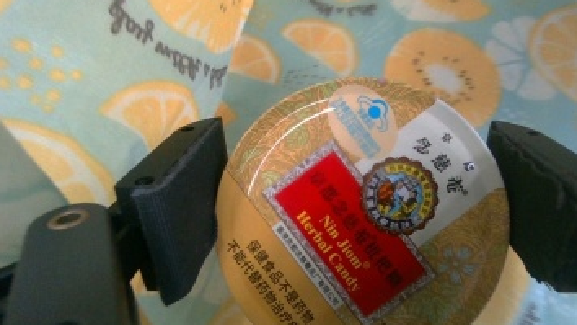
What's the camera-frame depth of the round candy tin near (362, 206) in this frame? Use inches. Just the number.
3.0
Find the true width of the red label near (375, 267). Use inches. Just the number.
0.5
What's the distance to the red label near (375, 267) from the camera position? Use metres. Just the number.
0.076
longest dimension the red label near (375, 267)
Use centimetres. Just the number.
3.2
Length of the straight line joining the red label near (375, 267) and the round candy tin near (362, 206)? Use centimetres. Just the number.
1.3
